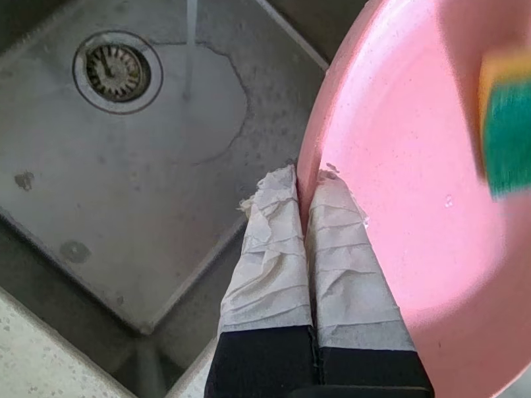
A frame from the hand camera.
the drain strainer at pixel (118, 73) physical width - 12 centimetres
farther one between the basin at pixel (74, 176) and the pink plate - The basin
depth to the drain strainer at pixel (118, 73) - 59 centimetres
